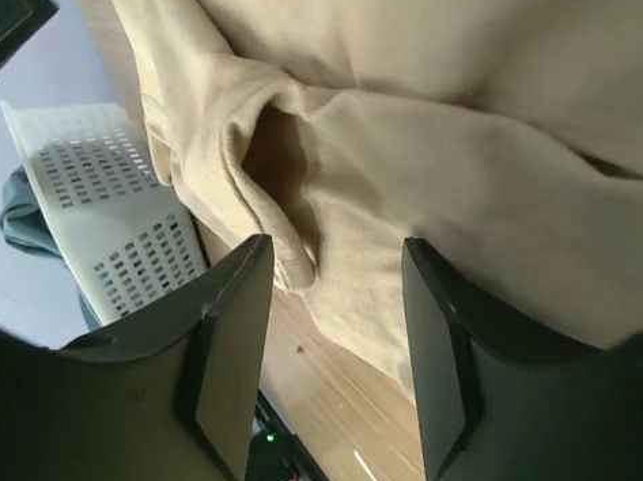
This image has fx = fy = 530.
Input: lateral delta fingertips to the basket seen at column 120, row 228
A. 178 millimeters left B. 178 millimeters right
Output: A
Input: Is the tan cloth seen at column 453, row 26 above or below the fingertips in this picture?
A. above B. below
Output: A
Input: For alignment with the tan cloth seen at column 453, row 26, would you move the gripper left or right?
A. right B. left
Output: A
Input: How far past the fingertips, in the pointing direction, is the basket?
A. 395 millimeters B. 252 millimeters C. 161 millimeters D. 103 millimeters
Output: C
